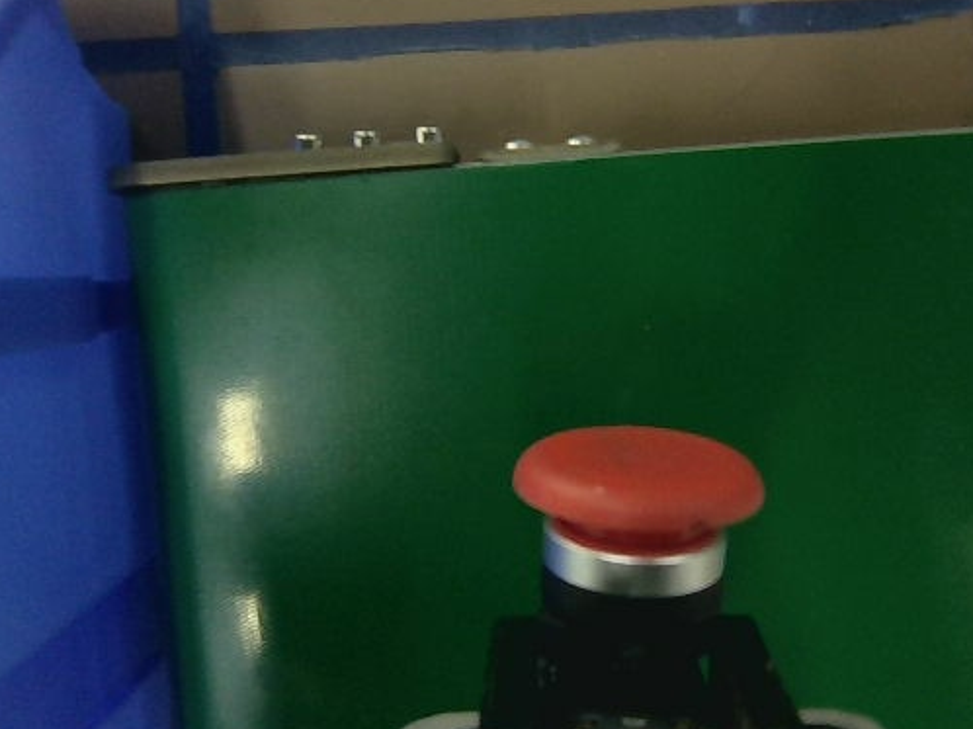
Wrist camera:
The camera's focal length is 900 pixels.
[request] How much should the end effector move right or left, up or down, and forward or back to get to the red-capped button?
A. right 2 millimetres, up 36 millimetres, back 10 millimetres B. right 2 millimetres, down 36 millimetres, back 10 millimetres
[reply] A.
